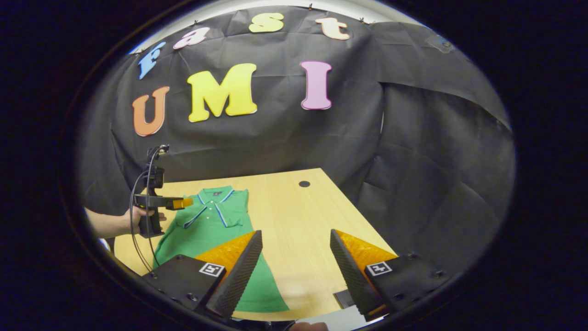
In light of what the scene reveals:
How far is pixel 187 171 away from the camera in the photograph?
0.671m

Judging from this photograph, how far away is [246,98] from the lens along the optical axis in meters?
0.584

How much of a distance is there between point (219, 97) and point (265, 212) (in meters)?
0.614

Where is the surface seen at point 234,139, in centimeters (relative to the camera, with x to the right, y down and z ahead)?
(-29.2, -16.3, 66.0)

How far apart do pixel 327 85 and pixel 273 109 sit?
30.5 centimetres

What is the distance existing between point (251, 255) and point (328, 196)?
0.516 meters

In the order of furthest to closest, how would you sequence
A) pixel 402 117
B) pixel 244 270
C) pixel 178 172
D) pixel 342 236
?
1. pixel 178 172
2. pixel 402 117
3. pixel 342 236
4. pixel 244 270

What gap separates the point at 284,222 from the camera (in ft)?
1.493

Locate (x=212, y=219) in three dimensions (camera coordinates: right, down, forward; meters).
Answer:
(-0.296, 0.207, 0.444)

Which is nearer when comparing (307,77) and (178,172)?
(307,77)

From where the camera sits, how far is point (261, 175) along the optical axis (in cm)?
76.8

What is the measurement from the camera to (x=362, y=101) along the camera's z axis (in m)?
0.655

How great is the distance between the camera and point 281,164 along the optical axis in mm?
784

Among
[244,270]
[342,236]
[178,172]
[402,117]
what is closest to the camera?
[244,270]

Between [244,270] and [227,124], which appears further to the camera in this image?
[227,124]

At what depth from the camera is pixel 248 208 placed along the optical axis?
52.0 cm

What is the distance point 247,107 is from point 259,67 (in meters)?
0.238

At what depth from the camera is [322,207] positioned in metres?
0.525

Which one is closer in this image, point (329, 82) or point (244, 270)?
point (244, 270)

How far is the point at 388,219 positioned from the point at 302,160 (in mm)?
724

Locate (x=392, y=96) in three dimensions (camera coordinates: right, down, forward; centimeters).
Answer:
(53.1, -44.2, 56.4)

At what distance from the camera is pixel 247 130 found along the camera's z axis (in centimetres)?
65.4

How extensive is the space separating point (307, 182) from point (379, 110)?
61.4cm
